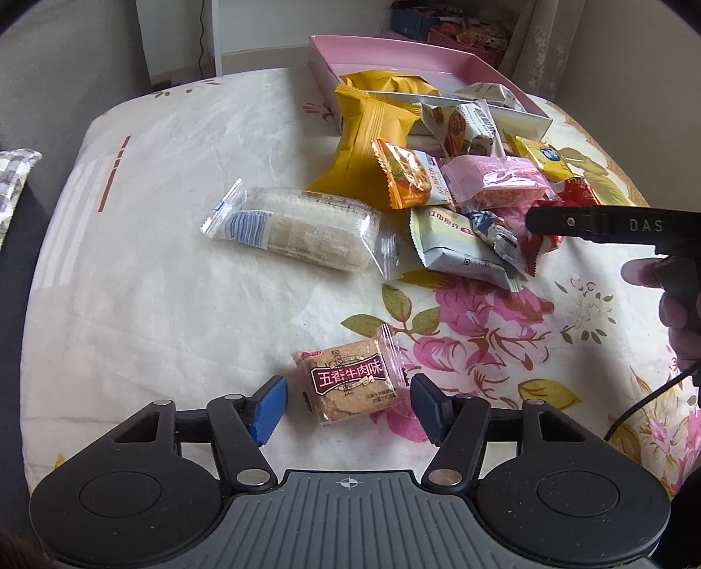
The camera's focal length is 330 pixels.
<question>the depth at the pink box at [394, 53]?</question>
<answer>Looks like 35.5 centimetres.</answer>
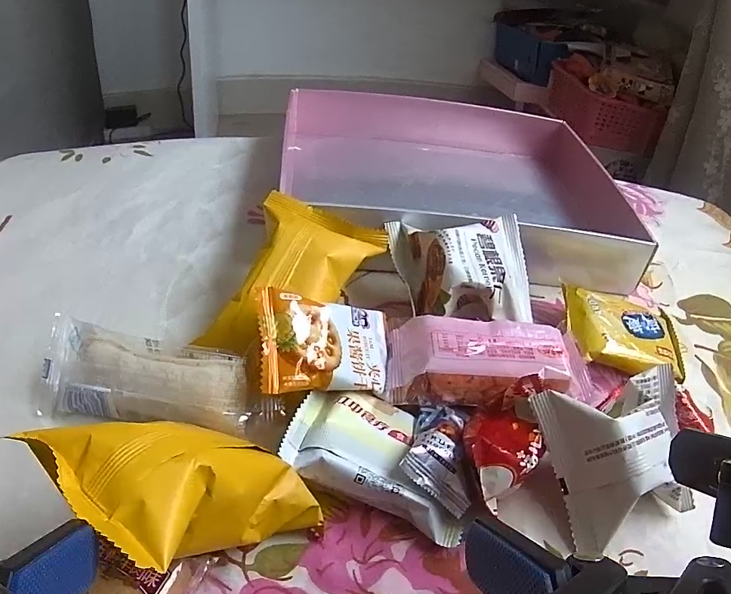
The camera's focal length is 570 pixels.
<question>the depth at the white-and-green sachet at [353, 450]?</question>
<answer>Looks like 22.9 centimetres.</answer>
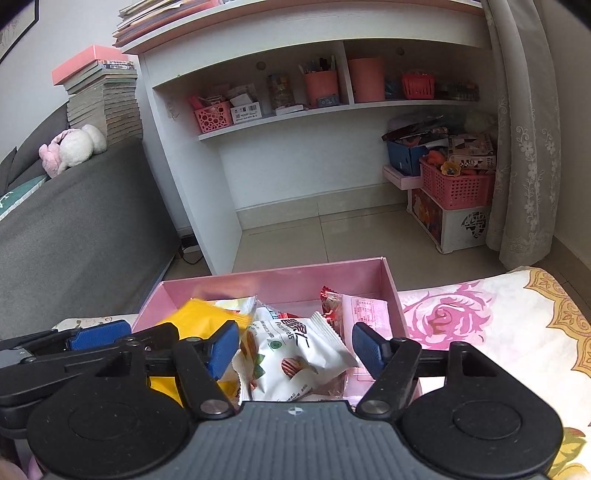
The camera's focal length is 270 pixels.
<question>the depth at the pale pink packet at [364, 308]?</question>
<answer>Looks like 19.7 centimetres.</answer>
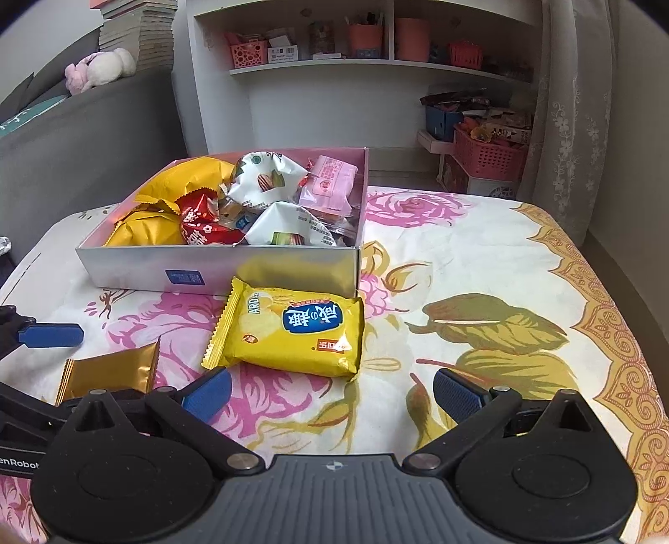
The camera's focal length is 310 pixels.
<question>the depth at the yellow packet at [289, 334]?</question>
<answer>Looks like 16.6 centimetres.</answer>
